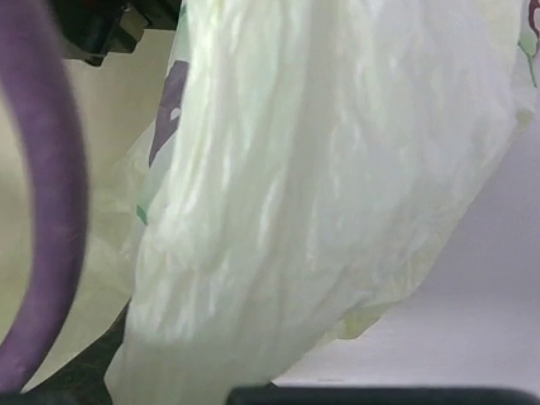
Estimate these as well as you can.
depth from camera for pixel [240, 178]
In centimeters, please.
approx. 7.6 centimeters
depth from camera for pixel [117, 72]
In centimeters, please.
approx. 21.6 centimeters
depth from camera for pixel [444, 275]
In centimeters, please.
approx. 20.5 centimeters
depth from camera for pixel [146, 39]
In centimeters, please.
approx. 21.2 centimeters
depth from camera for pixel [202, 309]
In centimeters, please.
approx. 7.6 centimeters
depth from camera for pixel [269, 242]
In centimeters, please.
approx. 7.8 centimeters
